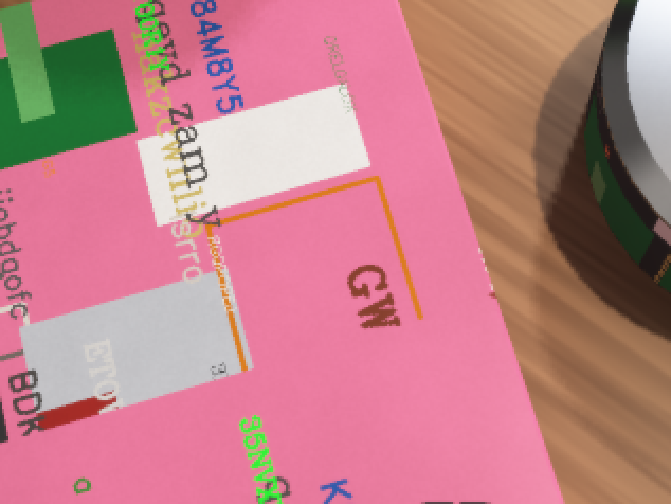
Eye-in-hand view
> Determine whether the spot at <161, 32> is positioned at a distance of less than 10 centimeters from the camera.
No
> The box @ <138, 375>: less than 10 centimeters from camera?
No
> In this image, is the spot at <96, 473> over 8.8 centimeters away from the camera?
Yes
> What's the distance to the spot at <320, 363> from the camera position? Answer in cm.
18.7 centimeters
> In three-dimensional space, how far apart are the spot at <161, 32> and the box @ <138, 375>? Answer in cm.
7.0 centimeters
